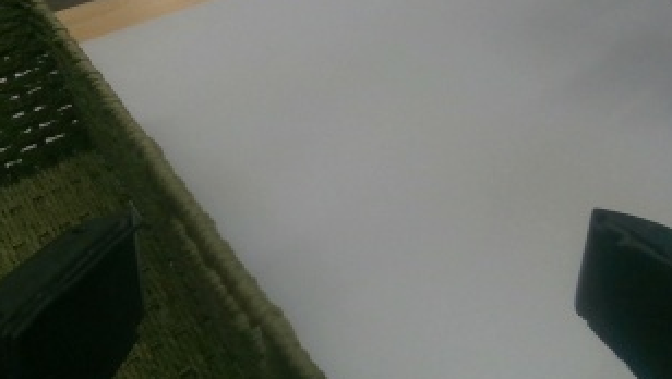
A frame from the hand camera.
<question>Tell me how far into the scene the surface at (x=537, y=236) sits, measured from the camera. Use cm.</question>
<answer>31.9 cm.</answer>
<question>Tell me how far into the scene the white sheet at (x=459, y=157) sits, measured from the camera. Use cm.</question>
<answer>35.8 cm.</answer>
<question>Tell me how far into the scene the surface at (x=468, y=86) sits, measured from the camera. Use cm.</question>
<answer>41.6 cm.</answer>
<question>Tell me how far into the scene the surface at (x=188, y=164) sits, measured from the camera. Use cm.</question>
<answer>32.8 cm.</answer>
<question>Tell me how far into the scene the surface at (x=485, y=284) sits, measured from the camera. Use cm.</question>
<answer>29.1 cm.</answer>
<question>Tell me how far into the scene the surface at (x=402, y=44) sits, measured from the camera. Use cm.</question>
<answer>44.7 cm.</answer>
